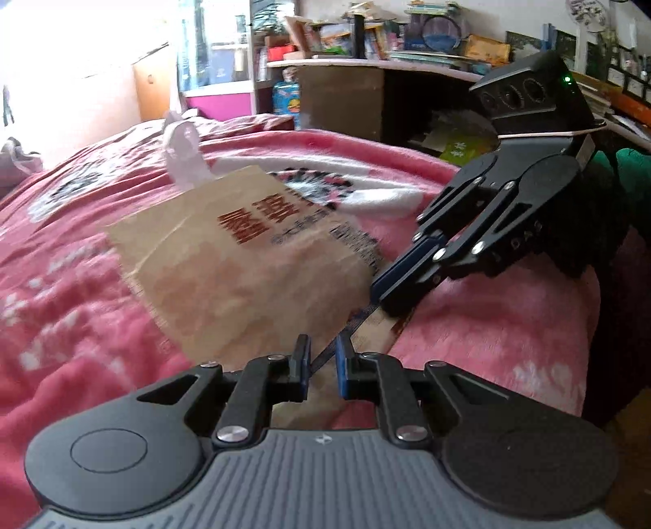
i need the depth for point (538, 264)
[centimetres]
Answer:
20.6
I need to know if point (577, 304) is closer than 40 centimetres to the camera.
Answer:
yes
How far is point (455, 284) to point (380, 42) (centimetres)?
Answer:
138.2
